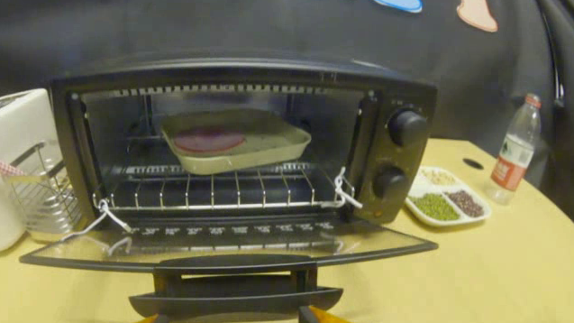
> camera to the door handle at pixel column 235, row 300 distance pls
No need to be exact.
Around 13 centimetres
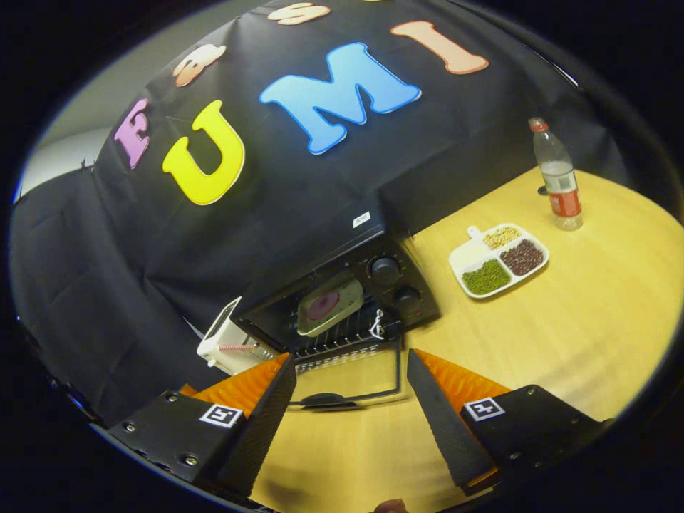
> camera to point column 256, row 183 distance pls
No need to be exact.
Around 56 centimetres
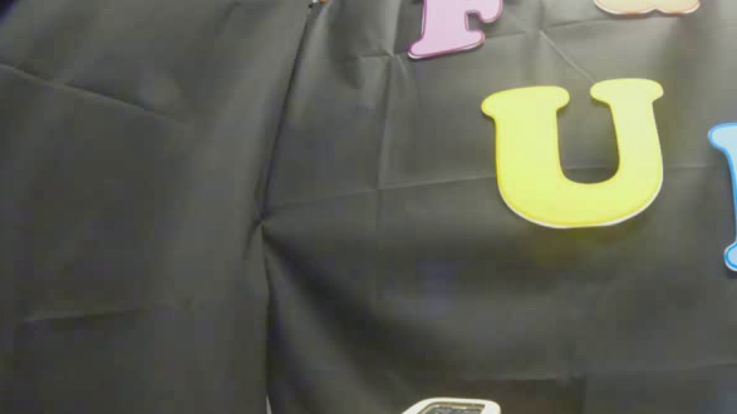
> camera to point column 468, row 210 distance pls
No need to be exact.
Around 72 centimetres
